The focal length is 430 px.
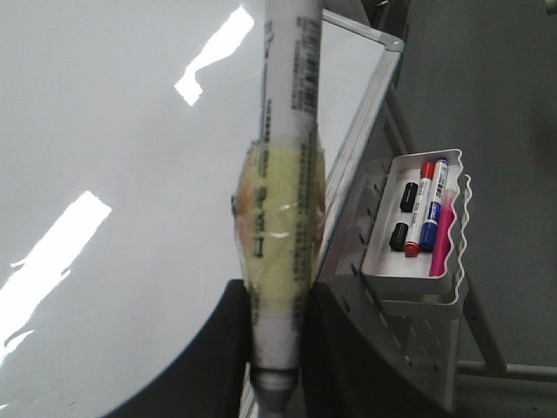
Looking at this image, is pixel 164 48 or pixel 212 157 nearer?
pixel 212 157

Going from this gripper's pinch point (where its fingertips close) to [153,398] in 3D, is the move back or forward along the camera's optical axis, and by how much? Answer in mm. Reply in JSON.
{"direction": "back", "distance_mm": 52}

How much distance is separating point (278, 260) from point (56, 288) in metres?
0.173

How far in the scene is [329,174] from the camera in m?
0.324

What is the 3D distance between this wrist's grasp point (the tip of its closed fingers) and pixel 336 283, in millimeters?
306

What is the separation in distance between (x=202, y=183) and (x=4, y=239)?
11.6 centimetres

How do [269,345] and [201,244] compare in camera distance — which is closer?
[269,345]

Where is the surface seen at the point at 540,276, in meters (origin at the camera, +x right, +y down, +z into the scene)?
(0.709, 0.230, 1.173)

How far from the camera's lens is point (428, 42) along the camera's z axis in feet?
6.006

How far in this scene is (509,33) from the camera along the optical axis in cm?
194.4

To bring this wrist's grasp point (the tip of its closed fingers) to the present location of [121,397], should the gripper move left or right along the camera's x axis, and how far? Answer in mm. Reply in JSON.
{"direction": "left", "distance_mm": 74}

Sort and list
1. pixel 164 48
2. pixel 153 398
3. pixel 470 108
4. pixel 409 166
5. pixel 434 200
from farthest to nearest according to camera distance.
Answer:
pixel 470 108 > pixel 409 166 > pixel 434 200 > pixel 164 48 > pixel 153 398

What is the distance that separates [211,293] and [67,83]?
0.184 meters

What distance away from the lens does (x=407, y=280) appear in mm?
429

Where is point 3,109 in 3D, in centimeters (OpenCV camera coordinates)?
(-17.7, -5.3, 27.9)

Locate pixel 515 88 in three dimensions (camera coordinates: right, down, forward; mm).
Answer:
(925, -403, 1693)

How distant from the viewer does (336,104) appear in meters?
0.376

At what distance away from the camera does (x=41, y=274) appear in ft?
0.752

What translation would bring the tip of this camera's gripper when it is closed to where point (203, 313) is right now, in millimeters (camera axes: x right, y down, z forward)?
(-41, 34, 121)

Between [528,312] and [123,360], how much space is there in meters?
1.159

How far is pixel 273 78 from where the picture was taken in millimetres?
103

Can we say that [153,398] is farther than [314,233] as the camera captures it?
No

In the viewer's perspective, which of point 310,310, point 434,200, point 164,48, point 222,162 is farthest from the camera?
point 434,200

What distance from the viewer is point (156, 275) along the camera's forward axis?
0.244m

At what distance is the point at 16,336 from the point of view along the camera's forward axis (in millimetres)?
210

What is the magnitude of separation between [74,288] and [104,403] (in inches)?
2.41

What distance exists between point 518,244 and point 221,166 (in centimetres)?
119.4
